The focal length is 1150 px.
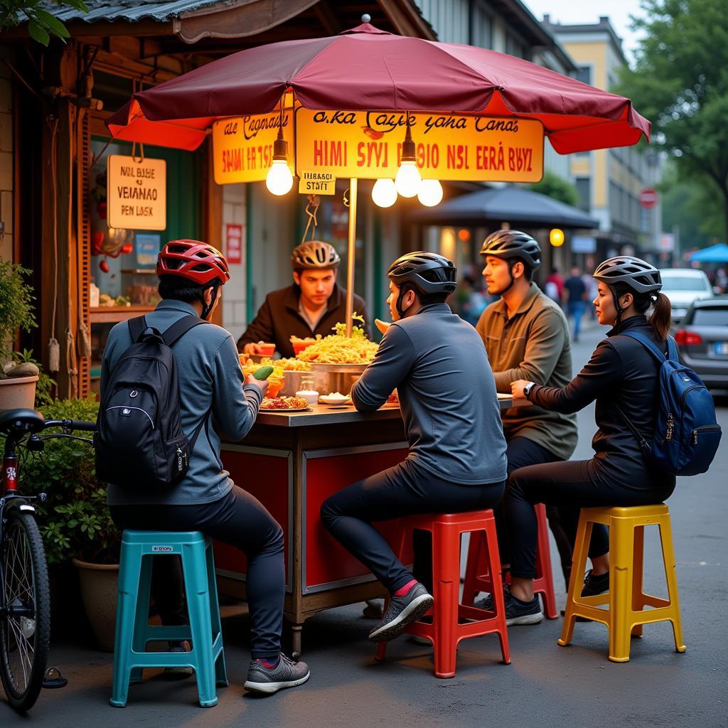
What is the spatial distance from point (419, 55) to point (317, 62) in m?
0.63

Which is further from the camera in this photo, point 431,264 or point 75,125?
point 75,125

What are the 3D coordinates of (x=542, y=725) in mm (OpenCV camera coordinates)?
(738, 1498, 4777)

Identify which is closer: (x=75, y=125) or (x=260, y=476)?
(x=260, y=476)

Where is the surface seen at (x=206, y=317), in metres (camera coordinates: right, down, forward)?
(-0.71, -0.21, 5.20)

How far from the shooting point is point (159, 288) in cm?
516

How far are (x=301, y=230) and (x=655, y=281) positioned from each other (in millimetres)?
9512

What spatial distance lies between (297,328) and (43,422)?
3.15 meters

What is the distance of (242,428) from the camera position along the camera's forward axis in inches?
195

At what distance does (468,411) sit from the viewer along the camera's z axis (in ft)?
17.7

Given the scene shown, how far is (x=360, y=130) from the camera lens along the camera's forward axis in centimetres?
684

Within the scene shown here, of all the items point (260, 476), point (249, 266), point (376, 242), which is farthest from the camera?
point (376, 242)

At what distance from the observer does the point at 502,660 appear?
569 centimetres

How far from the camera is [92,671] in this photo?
5.46 meters

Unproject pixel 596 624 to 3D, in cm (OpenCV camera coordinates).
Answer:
(130, 145, 643)

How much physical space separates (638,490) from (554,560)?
7.75ft

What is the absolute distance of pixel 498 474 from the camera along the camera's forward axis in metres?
5.53

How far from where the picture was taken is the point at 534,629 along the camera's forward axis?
6.26 meters

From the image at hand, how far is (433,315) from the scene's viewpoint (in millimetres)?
5535

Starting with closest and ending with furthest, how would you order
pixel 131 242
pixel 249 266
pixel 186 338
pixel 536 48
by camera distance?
pixel 186 338
pixel 131 242
pixel 249 266
pixel 536 48

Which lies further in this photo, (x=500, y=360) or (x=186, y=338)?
(x=500, y=360)

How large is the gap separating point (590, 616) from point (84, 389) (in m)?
4.26

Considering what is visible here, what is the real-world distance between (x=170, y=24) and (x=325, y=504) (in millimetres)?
3508
